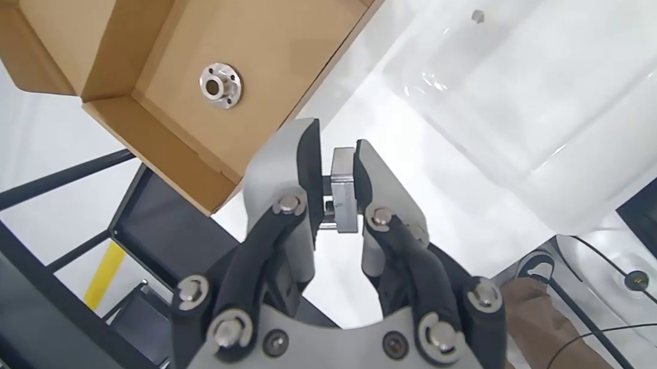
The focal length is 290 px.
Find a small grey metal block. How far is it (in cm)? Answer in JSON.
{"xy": [344, 190], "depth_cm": 11.9}
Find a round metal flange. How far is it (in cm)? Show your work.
Position in the image: (220, 85)
Edges: (202, 71), (241, 98)
Span in the image = √((241 - 202)² + (98 - 71)²) = 47 px
Physical span ≈ 5.9 cm
Depth = focal length × physical span / span in the image = 290 × 5.9 / 47 = 36.4 cm
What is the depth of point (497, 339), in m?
0.062
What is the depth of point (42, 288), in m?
0.368
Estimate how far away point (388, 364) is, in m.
0.057
